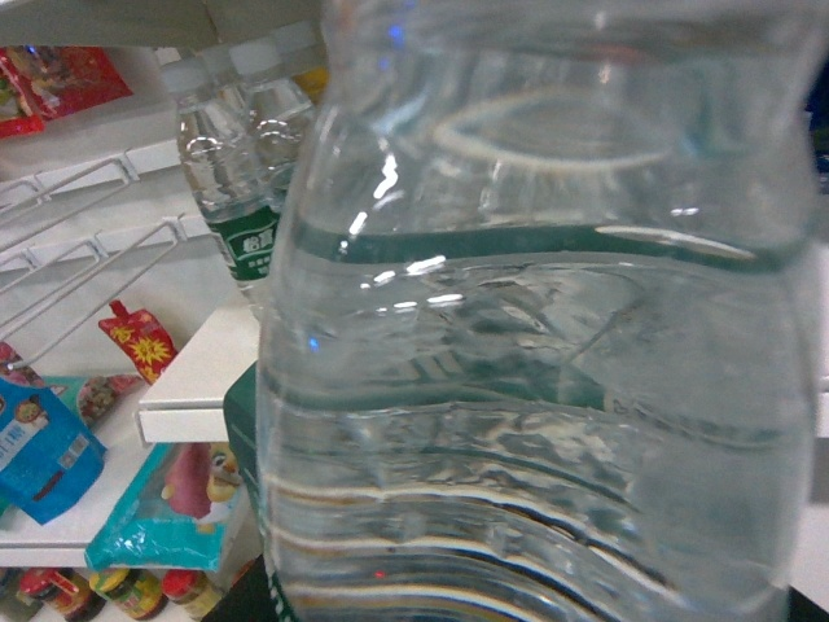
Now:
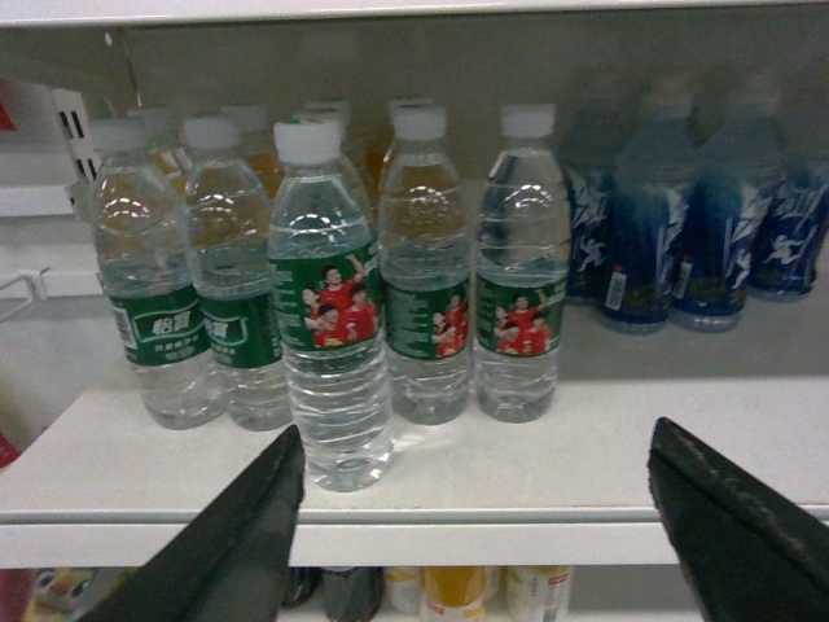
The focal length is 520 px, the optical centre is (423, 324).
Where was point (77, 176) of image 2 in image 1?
hidden
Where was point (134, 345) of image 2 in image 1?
[233, 263]
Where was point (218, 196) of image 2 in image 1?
[272, 120]
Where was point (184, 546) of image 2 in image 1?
on the gripper
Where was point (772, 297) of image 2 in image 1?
out of view
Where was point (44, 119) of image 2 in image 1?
[155, 80]
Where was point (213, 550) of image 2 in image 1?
on the gripper
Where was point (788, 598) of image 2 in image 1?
on the gripper
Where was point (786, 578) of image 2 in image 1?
on the gripper
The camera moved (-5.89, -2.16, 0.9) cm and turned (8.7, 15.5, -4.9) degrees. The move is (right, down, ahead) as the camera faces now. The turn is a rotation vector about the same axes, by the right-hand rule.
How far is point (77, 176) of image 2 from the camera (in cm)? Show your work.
In image 1: hidden, so can't triangulate
Estimated depth ≈ 57.3 cm
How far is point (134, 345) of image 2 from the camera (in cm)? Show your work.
In image 1: (233, 263)
Lens distortion: small
Corrected for the turn = (233, 263) rotated by (-8.7, -15.5, 4.9) degrees = (58, 315)
Parallax in x = 58 − 134 = -76 px
Pixels from centre = 58 − 423 = -365 px
Depth = (focal length × move right − pixels from centre × move ahead) / parallax = (520 × (-5.89) − (-365) × 0.9) / (-76) = (-3062.8 − (-328.5)) / (-76) = -2734.3 / (-76) = 36.0 cm
